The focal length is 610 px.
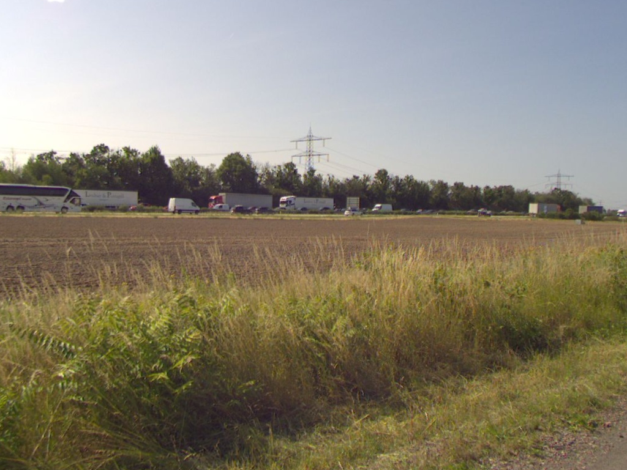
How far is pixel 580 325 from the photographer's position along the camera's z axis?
899cm

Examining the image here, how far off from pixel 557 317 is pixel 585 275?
149 cm

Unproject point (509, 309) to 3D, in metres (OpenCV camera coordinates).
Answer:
(2.48, 0.91, 8.19)

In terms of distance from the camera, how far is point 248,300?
7.00 metres

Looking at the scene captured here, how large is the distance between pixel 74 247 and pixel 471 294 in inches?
666

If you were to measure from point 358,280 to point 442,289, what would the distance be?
1.13 m

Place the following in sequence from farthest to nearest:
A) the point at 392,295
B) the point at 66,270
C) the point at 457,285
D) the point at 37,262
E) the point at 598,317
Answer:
the point at 37,262, the point at 66,270, the point at 598,317, the point at 457,285, the point at 392,295

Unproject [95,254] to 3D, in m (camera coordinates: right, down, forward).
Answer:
(-6.49, 0.58, 17.48)

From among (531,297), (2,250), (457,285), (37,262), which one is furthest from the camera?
(2,250)

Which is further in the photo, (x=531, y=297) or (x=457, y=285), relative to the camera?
(x=531, y=297)

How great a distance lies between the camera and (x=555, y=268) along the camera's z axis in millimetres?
10255

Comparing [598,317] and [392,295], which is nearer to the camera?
[392,295]

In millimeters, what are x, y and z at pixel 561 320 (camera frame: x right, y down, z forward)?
(3483, 1164, 9177)

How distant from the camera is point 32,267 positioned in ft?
44.3

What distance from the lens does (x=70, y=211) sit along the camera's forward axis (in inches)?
2938

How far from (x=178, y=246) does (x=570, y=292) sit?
1642 centimetres

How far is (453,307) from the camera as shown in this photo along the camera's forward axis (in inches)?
293

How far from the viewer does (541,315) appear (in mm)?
8209

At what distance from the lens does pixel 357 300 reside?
693 centimetres

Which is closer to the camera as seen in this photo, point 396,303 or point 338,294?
point 396,303

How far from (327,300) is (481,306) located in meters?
2.16

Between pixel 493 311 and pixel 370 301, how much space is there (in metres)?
1.69

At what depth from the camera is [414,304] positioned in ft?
24.9
